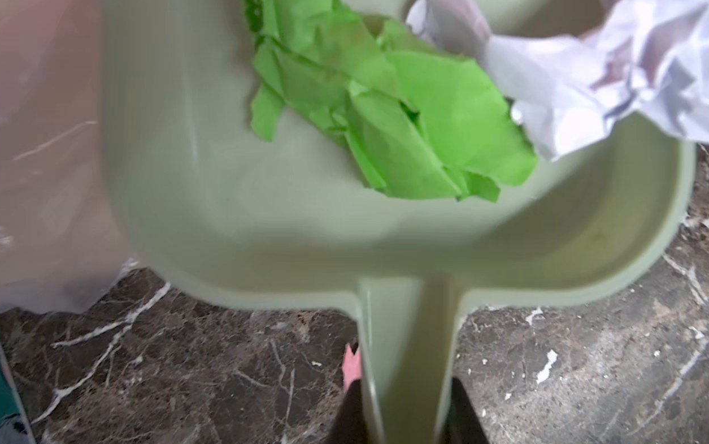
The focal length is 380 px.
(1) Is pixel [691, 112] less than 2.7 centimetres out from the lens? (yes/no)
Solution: no
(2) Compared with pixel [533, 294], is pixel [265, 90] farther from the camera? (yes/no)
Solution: yes
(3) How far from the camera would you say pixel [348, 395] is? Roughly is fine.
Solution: Estimated at 9 centimetres.
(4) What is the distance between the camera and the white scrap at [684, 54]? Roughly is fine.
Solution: Somewhere near 6 centimetres.
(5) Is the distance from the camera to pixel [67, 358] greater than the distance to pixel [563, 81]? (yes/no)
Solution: yes
